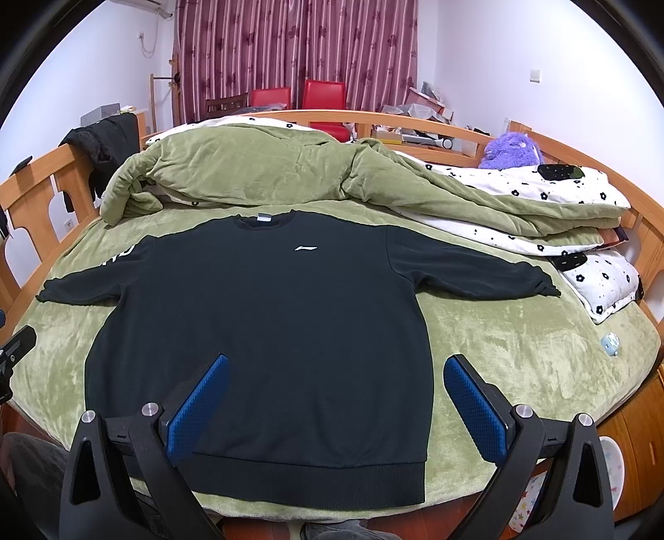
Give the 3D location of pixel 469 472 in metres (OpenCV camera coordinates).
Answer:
(0.166, 0.237, 0.222)

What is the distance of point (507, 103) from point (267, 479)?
192.0 cm

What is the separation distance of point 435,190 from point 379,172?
0.17 metres

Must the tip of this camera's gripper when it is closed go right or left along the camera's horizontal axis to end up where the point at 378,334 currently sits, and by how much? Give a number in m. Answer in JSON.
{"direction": "right", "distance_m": 0.061}

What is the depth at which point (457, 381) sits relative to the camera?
0.311 ft

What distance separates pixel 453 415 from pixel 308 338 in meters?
0.23

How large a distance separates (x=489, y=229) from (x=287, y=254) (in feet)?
1.84

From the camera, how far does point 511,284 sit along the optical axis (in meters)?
0.48

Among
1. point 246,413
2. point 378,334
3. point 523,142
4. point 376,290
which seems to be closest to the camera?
point 246,413

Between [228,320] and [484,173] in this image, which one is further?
[484,173]

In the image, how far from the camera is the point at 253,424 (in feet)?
0.87

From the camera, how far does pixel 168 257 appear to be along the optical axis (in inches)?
19.15

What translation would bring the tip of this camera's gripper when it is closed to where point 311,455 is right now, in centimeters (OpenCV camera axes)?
(-3.1, 15.7, 11.1)

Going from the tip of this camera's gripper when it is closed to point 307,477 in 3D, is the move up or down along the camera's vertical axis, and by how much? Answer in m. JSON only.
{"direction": "down", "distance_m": 0.174}

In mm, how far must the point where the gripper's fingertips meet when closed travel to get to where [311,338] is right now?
249

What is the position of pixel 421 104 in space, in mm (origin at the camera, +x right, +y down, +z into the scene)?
(712, -1501, 1689)

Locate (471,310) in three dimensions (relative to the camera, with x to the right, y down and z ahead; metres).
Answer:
(0.252, 0.051, 0.431)

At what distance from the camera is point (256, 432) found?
0.843 feet

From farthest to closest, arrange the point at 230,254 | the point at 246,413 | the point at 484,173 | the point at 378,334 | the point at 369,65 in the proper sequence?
the point at 369,65
the point at 484,173
the point at 230,254
the point at 378,334
the point at 246,413

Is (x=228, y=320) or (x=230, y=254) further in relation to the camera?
(x=230, y=254)

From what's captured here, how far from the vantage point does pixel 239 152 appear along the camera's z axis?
0.72m

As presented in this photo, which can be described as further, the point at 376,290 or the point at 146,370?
the point at 376,290

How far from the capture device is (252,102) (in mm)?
1747

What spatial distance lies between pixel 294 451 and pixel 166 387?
7.73 inches

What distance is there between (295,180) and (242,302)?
482 mm

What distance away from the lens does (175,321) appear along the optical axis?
37.0cm

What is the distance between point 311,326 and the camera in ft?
1.27
